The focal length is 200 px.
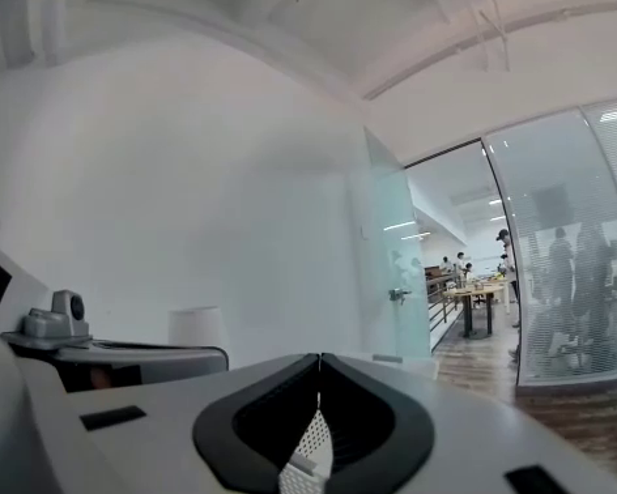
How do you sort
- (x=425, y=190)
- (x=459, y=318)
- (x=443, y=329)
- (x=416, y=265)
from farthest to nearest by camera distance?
(x=459, y=318)
(x=443, y=329)
(x=425, y=190)
(x=416, y=265)

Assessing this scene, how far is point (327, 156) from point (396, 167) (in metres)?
0.977

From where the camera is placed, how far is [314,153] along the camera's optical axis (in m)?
1.167

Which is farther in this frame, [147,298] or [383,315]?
[383,315]

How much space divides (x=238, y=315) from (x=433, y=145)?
7.581 ft

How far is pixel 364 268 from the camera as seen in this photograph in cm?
124.1

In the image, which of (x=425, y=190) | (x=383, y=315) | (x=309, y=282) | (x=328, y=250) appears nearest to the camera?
(x=309, y=282)

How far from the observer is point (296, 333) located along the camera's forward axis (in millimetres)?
827

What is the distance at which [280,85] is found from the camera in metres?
1.107

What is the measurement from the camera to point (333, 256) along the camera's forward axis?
1.088m

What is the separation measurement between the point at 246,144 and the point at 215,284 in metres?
0.645

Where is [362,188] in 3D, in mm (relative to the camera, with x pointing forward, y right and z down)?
(1443, 409, -449)

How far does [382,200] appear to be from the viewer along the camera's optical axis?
1.425 meters

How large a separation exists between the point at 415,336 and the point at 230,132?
5.853 feet

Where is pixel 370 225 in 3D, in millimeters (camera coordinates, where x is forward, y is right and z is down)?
(1401, 455, -162)

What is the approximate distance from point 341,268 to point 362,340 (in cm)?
46.7

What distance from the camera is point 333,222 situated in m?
1.149

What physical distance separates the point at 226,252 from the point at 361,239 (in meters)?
0.874

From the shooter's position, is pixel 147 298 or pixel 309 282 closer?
pixel 147 298

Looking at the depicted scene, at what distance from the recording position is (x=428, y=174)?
6.664 feet

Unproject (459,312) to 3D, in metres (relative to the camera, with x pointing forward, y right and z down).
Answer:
(3.545, 3.366, 1.460)

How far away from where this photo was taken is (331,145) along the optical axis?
51.37 inches

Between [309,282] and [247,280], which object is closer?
[247,280]
